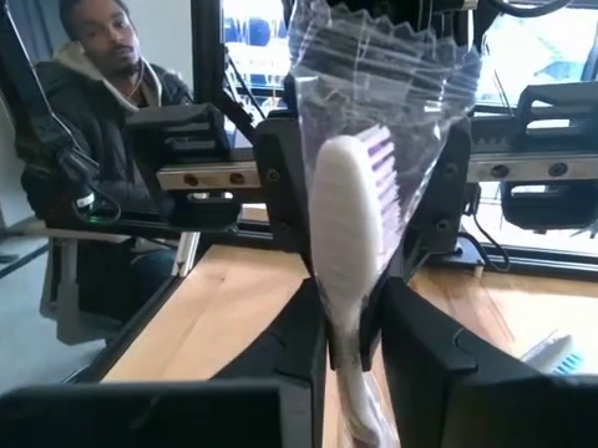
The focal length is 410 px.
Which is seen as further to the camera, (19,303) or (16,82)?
(19,303)

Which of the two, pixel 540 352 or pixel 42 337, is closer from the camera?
pixel 540 352

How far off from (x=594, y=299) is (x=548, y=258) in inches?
4.09

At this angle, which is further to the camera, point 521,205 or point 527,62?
point 527,62

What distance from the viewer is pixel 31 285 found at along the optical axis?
1986mm

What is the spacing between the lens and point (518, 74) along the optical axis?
3.07 metres

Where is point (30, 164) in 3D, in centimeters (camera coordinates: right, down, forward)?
(-42.9, -9.5, 65.9)

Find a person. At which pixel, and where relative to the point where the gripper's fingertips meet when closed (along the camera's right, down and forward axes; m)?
(99, 112), offset (-0.505, -0.292, 0.896)

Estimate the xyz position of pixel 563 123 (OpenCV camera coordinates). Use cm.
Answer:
(9.4, -3.6, 13.8)

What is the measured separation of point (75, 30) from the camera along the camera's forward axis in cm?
96.4

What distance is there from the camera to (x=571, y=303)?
0.53m

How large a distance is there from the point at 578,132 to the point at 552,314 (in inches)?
17.94

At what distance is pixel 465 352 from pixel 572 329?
52.5 cm

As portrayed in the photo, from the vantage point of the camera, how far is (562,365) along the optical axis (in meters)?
0.40

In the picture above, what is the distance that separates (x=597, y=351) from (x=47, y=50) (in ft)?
9.04

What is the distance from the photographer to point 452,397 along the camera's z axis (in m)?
0.06

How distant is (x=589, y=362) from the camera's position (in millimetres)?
417

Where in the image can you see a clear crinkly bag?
(346, 187)

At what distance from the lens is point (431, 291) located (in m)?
0.54
